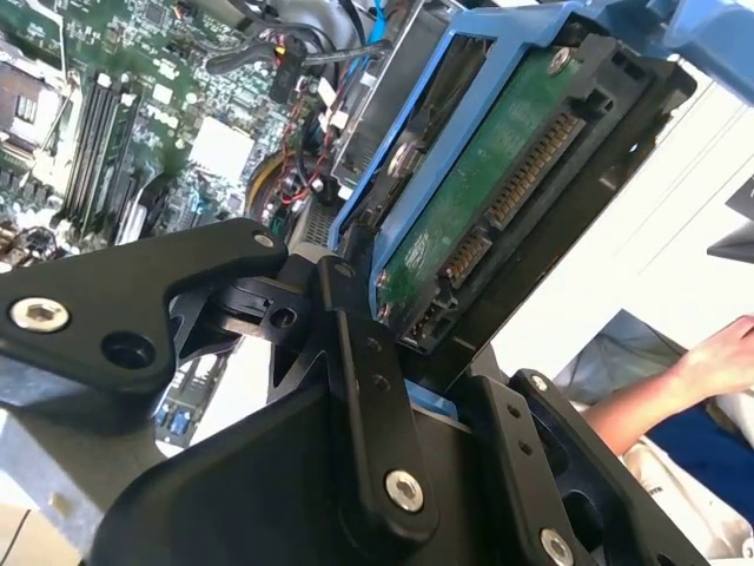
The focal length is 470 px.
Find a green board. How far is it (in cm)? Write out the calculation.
Position in the image: (533, 93)
Endpoints: (391, 306), (547, 72)
Span in pixels = sqrt((547 - 391)^2 + (306 - 72)^2) = 281 px
True span ≈ 6.2 cm
Distance from the camera = focal length * true span / span in pixels = 470 * 6.2 / 281 = 10.4 cm
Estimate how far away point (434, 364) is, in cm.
11.0
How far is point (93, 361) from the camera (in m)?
0.062
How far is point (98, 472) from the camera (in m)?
0.060
